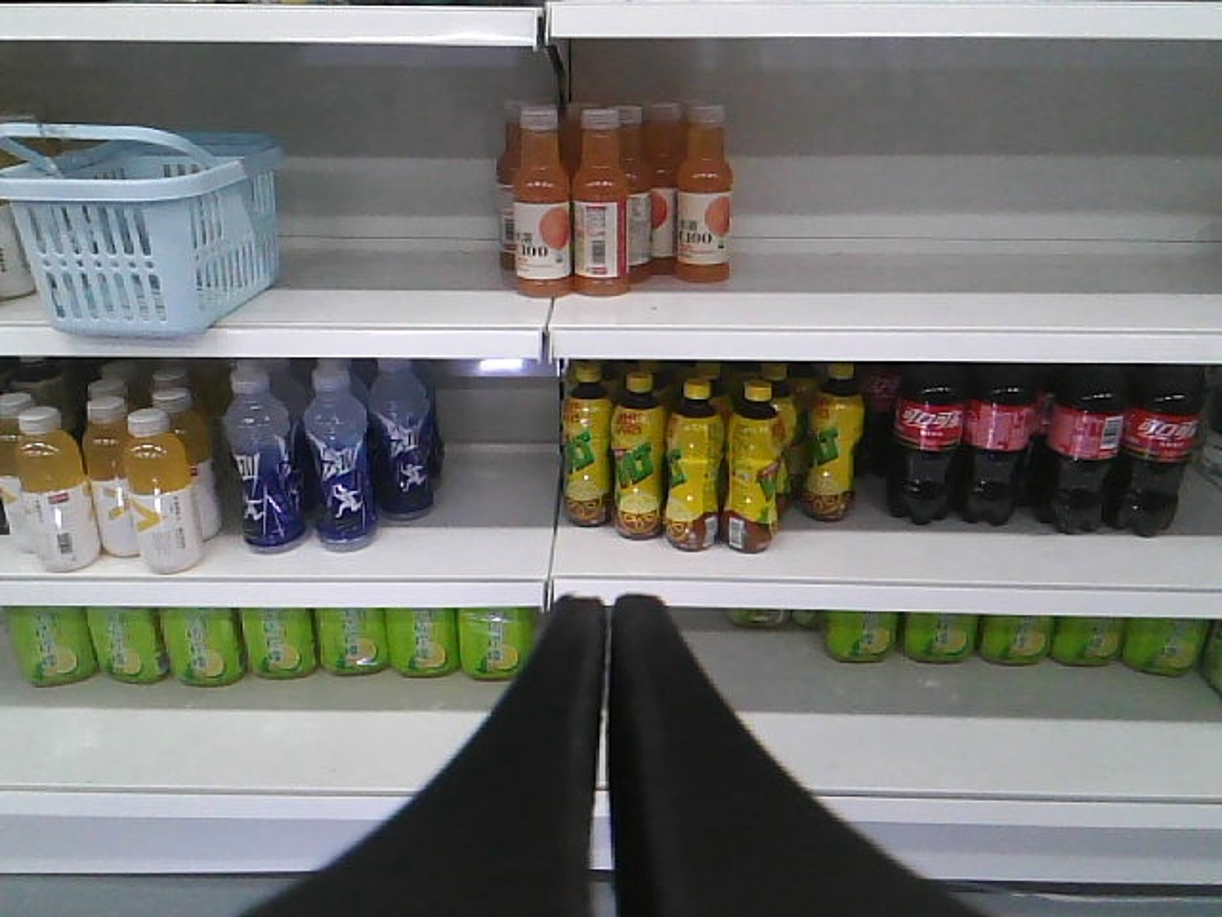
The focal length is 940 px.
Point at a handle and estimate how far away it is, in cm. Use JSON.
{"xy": [197, 151], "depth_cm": 88.0}
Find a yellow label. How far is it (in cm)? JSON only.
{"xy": [837, 419], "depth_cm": 112.9}
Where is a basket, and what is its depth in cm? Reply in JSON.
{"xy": [146, 228], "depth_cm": 85.6}
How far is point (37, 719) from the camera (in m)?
1.220
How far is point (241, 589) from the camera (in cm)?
106.8
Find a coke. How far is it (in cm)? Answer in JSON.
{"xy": [930, 386], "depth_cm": 112.2}
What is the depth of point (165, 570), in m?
1.071
